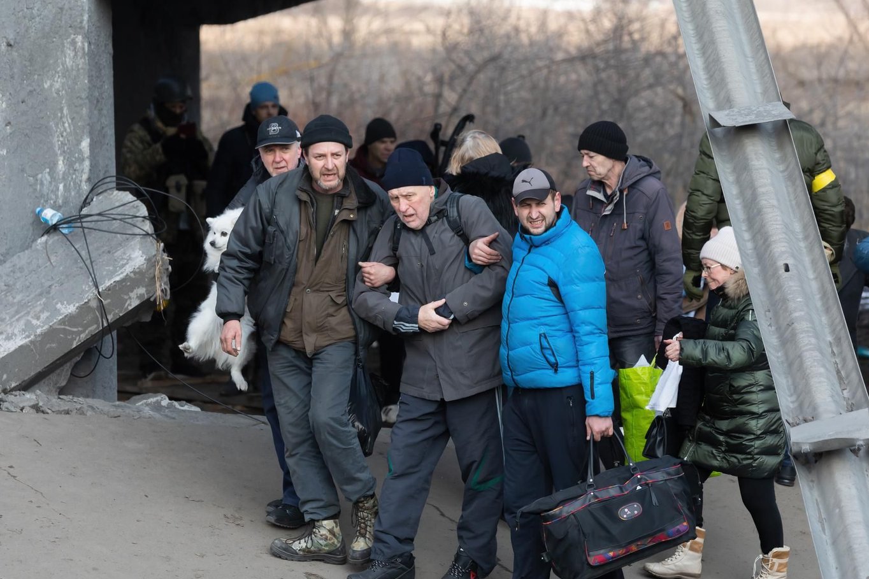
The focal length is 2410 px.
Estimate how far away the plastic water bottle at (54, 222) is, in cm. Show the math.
Endpoints: (35, 210), (73, 229)
Real size ≈ 23.9 cm
Apparent size = √((73 − 35)² + (229 − 210)²) = 42 px
Depth = focal length × real size / apparent size = 2410 × 23.9 / 42 = 1371.4 cm
